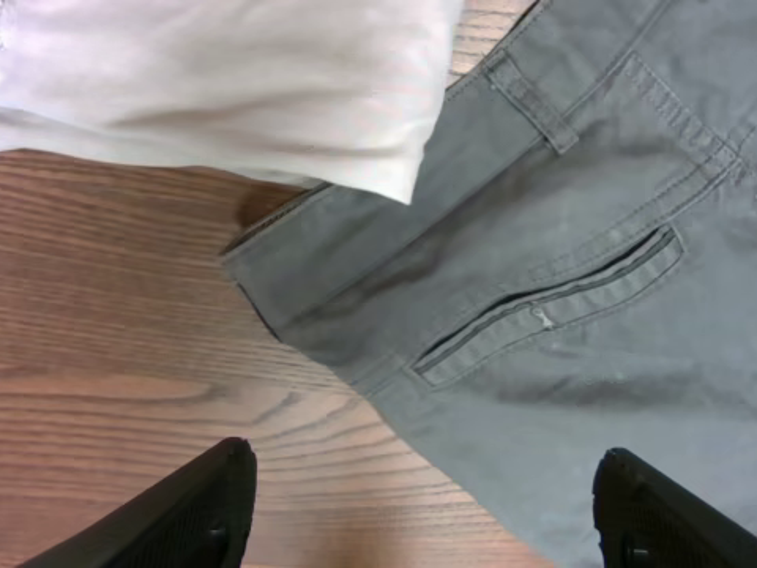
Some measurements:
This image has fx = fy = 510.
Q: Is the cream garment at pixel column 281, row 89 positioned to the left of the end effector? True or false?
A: True
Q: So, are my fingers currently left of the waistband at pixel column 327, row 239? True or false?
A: False
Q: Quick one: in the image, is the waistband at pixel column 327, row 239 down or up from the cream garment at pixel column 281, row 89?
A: down
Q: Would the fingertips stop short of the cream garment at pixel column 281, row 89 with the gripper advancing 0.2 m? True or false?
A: False
